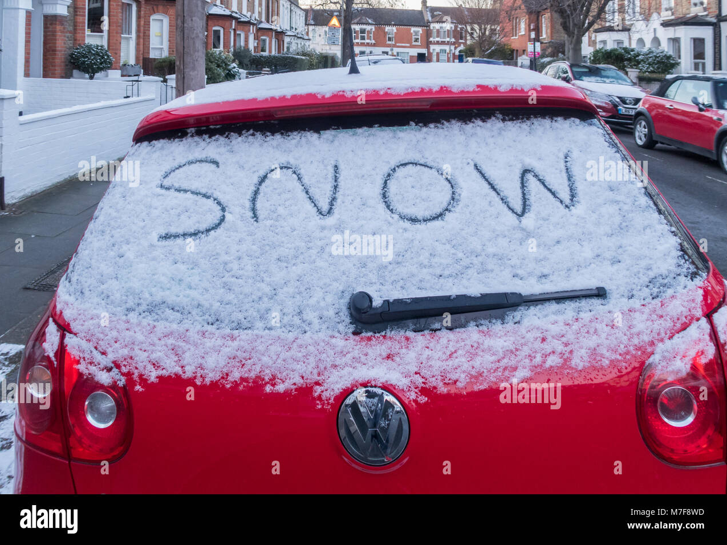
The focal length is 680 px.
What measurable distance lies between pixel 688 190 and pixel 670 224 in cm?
1086

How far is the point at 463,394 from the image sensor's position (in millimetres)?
1499

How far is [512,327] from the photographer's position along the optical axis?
5.14 feet

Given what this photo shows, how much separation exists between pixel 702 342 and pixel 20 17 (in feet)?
59.4

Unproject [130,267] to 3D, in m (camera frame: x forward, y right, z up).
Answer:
(1.71, -0.58, 0.01)

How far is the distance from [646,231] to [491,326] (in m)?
0.51

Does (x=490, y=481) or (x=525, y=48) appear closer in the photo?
(x=490, y=481)

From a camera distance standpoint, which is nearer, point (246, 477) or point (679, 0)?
point (246, 477)

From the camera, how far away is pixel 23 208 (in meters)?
9.60

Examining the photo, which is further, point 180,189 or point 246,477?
point 180,189

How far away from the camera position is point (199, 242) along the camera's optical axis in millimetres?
1711

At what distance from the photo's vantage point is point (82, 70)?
64.6 feet

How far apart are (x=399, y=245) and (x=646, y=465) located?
2.43 feet

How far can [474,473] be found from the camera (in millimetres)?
1480

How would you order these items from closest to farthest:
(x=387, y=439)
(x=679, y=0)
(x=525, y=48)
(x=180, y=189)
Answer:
1. (x=387, y=439)
2. (x=180, y=189)
3. (x=679, y=0)
4. (x=525, y=48)

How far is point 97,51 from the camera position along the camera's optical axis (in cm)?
1989

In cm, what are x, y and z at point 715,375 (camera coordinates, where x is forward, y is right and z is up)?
(153, 79, -23)

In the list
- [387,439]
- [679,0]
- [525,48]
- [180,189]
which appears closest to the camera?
[387,439]

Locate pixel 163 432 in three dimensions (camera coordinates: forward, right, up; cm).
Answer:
(154, -45, -36)

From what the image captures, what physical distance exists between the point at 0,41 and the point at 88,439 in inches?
697

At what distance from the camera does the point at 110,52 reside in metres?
23.7

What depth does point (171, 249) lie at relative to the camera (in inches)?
67.4

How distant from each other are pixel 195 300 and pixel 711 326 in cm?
122
